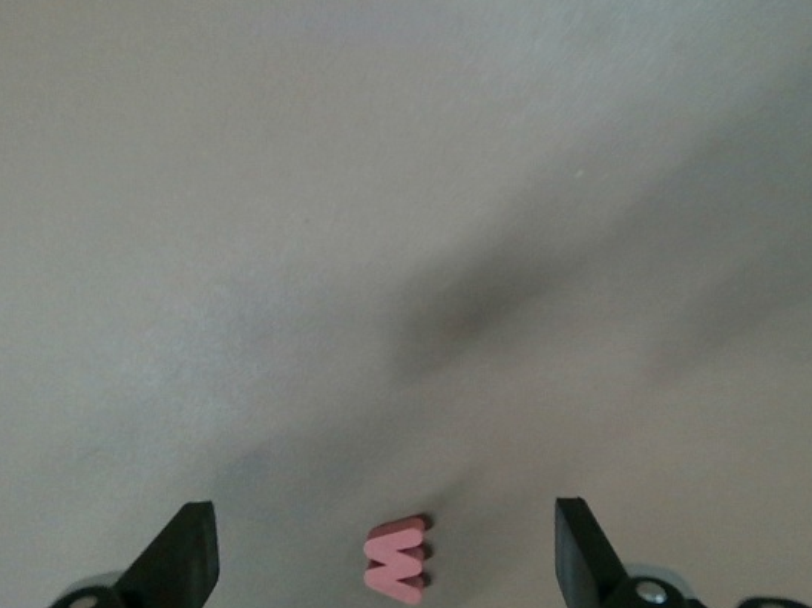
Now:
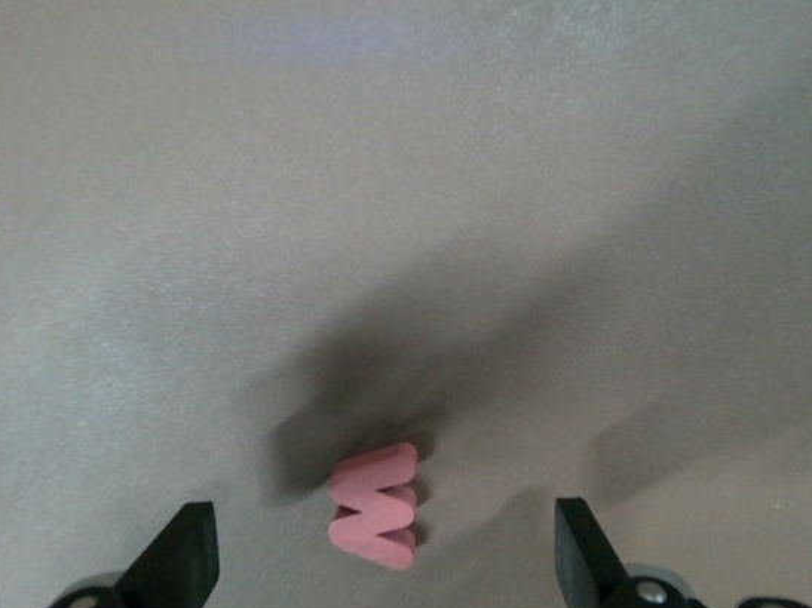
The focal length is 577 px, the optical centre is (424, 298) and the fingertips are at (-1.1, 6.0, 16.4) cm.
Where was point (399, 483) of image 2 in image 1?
[412, 546]
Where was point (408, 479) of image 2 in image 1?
[418, 543]
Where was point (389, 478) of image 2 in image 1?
[405, 542]
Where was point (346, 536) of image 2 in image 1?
[375, 580]
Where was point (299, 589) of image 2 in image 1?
out of view
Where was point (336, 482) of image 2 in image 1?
[368, 545]
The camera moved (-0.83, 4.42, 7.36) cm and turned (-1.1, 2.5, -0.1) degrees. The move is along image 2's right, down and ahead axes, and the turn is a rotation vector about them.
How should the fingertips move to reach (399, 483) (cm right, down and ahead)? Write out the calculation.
Match in image 1: (412, 546)
Lens distortion: too large to triangulate
Estimated depth ≈ 15.6 cm
Right of the camera = (x − centre x) × depth ÷ focal length = (399 − 424) × 15.6 ÷ 577 = -0.7 cm
Down from the camera = (y − centre y) × depth ÷ focal length = (483 − 298) × 15.6 ÷ 577 = 5.0 cm
Offset = (right, down, depth) − fingertips = (-0.7, 5.0, 15.6) − (-1.1, 6.0, 16.4) = (0.4, -1.0, -0.8) cm
Is that point where the fingertips would close? maybe
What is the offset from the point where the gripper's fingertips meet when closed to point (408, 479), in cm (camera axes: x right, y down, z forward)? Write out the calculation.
Match in image 1: (418, 543)
Lens distortion: small
Without the rotation = (418, 543) rotated by (1.1, -2.5, 0.1) degrees = (393, 530)
Parallax in y = 530 − 479 = 51 px
Pixels from centre = 530 − 298 = 232 px
Depth = (focal length × move down − pixels from centre × move ahead) ÷ parallax = (577 × 4.42 − 232 × 7.36) ÷ 51 = (2550.34 − 1707.52) ÷ 51 = 842.82 ÷ 51 = 16.5 cm
Right of the camera = (x − centre x) × depth ÷ focal length = (408 − 424) × 16.5 ÷ 577 = -0.5 cm
Down from the camera = (y − centre y) × depth ÷ focal length = (479 − 298) × 16.5 ÷ 577 = 5.2 cm
Offset = (right, down, depth) − fingertips = (-0.5, 5.2, 16.5) − (-1.1, 6.0, 16.4) = (0.6, -0.8, 0.1) cm
Is that point where the fingertips would close? yes
